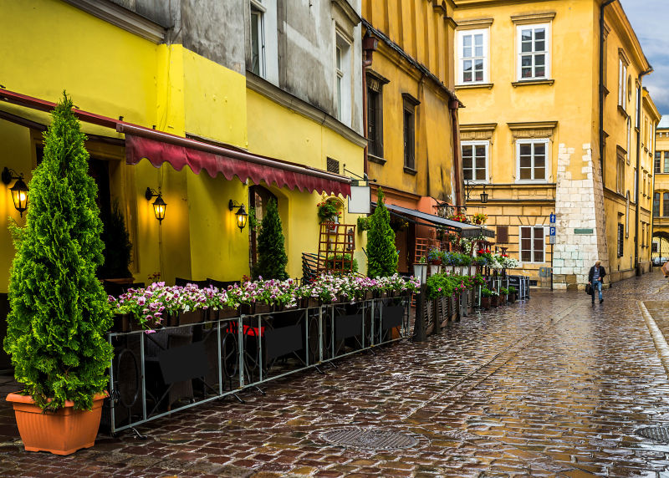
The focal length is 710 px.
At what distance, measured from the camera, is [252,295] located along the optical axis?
8164 mm

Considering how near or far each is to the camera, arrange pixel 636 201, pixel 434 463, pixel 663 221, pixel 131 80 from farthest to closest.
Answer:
pixel 663 221, pixel 636 201, pixel 131 80, pixel 434 463

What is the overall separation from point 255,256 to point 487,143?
72.5ft

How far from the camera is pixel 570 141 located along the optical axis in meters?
32.6

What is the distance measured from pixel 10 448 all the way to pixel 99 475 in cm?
116

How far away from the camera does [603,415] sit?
711 centimetres

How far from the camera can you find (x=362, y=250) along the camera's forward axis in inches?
724

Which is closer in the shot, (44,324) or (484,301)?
(44,324)

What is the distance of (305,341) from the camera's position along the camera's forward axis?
941 centimetres

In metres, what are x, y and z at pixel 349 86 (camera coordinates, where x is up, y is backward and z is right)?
(3.87, -18.06, 0.37)

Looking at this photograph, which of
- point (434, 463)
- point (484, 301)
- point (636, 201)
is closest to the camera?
point (434, 463)

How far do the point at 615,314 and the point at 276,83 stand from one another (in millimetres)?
11386

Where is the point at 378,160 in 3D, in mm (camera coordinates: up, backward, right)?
(2188, -19953, 1229)

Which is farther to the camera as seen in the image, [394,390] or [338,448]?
[394,390]

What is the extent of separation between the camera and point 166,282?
1065 cm

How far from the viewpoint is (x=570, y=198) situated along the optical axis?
3234 cm

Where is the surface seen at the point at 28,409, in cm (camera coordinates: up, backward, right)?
(-138, -577, -247)

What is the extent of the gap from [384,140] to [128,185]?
1108cm

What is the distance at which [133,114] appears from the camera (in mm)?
10023

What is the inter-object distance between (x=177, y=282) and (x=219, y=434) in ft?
14.1

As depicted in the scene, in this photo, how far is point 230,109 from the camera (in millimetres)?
11445

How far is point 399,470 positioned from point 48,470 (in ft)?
8.60

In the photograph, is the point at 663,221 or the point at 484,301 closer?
the point at 484,301
